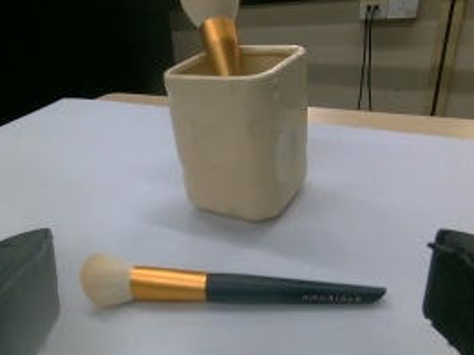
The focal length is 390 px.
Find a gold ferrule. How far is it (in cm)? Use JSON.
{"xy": [160, 285], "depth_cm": 23.3}
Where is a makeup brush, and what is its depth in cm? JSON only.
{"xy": [116, 283], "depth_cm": 23.3}
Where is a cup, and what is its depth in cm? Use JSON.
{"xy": [239, 113], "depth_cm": 24.2}
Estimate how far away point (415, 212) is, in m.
0.278
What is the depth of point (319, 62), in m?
1.424
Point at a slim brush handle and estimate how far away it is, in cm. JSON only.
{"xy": [230, 288], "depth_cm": 22.6}
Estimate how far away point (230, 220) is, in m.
0.304
